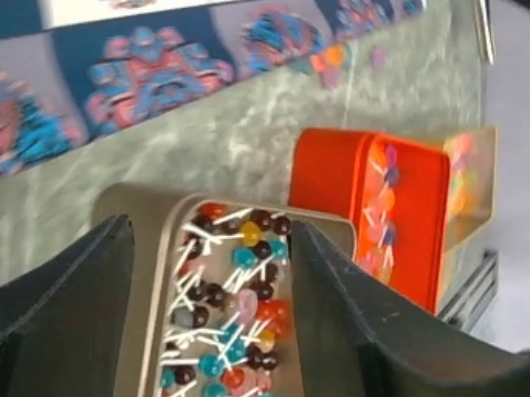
1. What distance is the orange tray seen at (341,168) from the robot's fingertips, in mm? Just the number.
290
